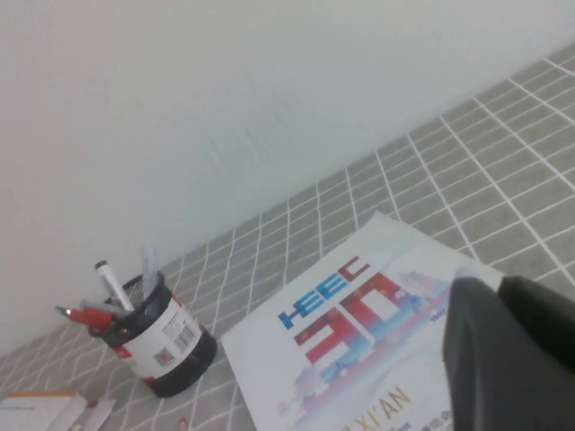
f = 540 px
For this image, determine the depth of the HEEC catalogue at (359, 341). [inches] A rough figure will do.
Maybe 17 inches.
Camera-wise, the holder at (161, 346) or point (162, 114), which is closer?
The holder at (161, 346) is in front.
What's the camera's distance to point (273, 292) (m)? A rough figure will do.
Somewhere near 0.60 meters.
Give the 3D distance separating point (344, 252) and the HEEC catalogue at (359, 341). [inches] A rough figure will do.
Roughly 5 inches.
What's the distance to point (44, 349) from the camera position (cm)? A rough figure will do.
The camera is 88 centimeters from point (44, 349).
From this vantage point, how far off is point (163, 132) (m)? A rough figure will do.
The depth is 0.78 meters.
